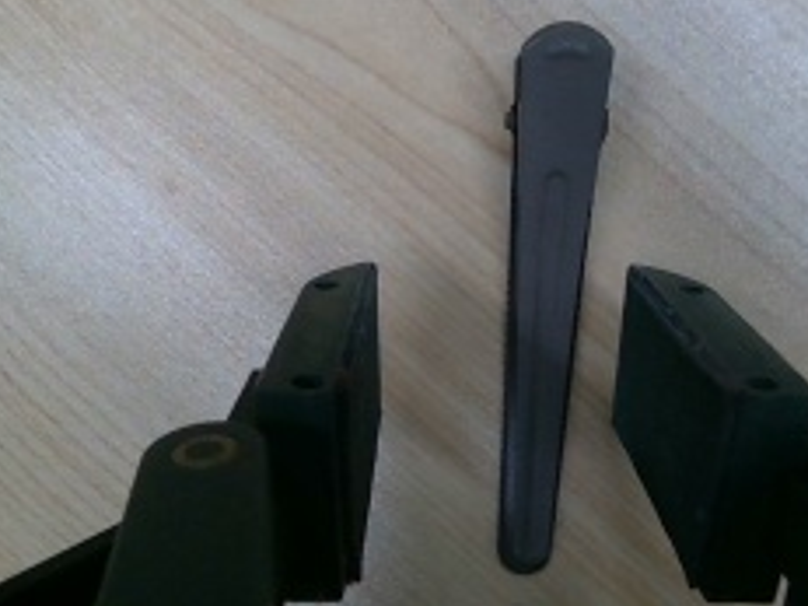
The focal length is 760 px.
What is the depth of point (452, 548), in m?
0.12
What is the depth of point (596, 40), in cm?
9.8
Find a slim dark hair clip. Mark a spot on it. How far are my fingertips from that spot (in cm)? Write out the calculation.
Where the fingertips would meet: pixel (499, 345), depth ≈ 11.2 cm
Slim dark hair clip: pixel (550, 215), depth ≈ 10.6 cm
Forward = object depth − fingertip depth = 10.6 − 11.2 = -0.6 cm
Right of the fingertips ≈ 0.7 cm
Down from the fingertips ≈ -1.8 cm
Total distance = √(forward² + right² + down²) = √((-0.6)² + 0.7² + (-1.8)²) = 2.0 cm
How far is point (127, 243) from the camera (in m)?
0.12
